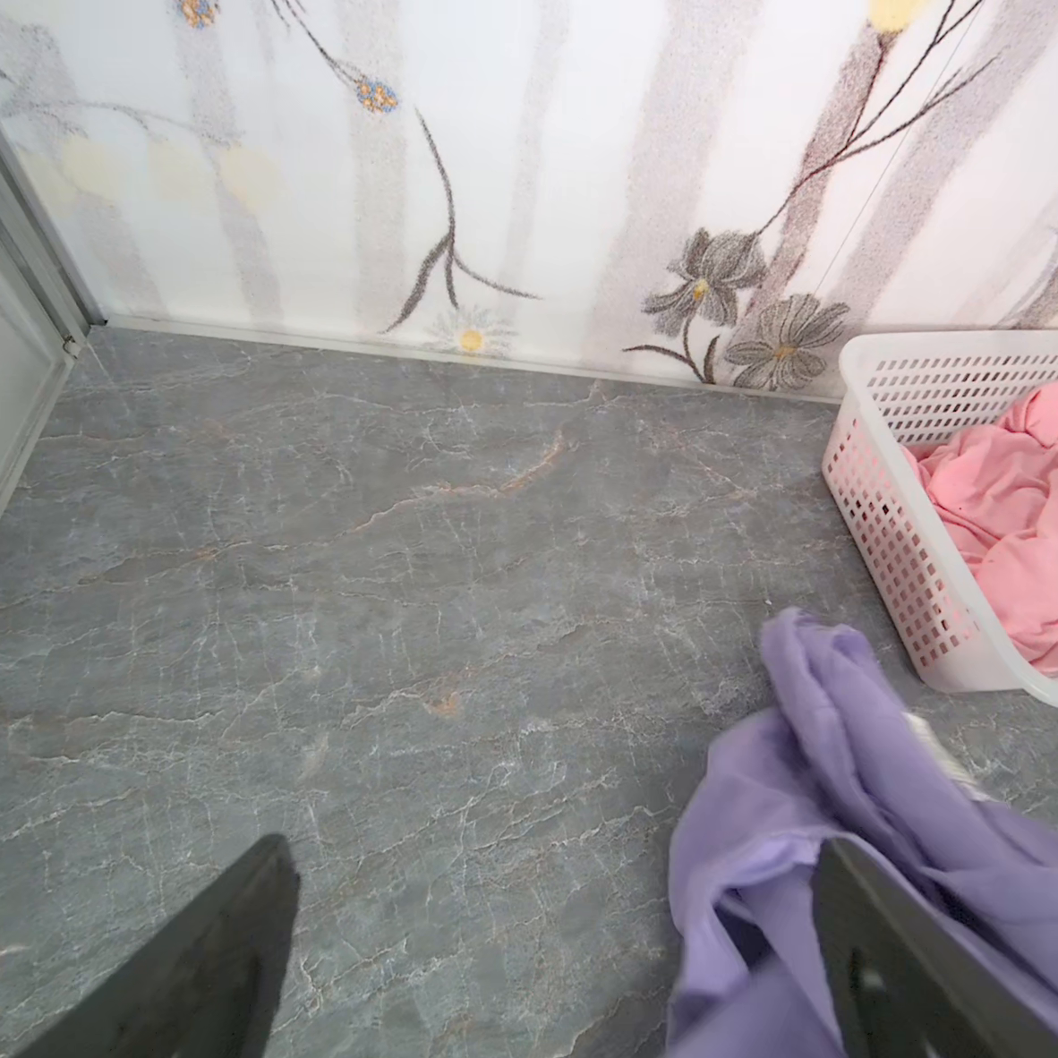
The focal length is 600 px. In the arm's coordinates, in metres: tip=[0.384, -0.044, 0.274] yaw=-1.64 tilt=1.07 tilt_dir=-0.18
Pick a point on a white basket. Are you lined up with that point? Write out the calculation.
White basket: at (875, 521)
Going straight down, the gripper lands at: (449, 929)
Gap right in the image: about 0.294 m
Gap up in the image: about 0.244 m
Image right, in the arm's axes = (cos(yaw), sin(yaw)) = (cos(-1.64), sin(-1.64)) = (-0.069, -0.998)
Image up, in the arm's axes = (-sin(yaw), cos(yaw)) = (0.998, -0.069)
Move = gap right * image right + gap up * image up = 0.294 * (-0.069, -0.998) + 0.244 * (0.998, -0.069) = (0.223, -0.310) m
Target = tip + move = (0.384, -0.044) + (0.223, -0.310) = (0.607, -0.354) m
Distance to move = sqrt(0.223^2 + (-0.310)^2) = 0.382 m
Lined up (within 0.02 m)? 0.382 >= 0.02, so no
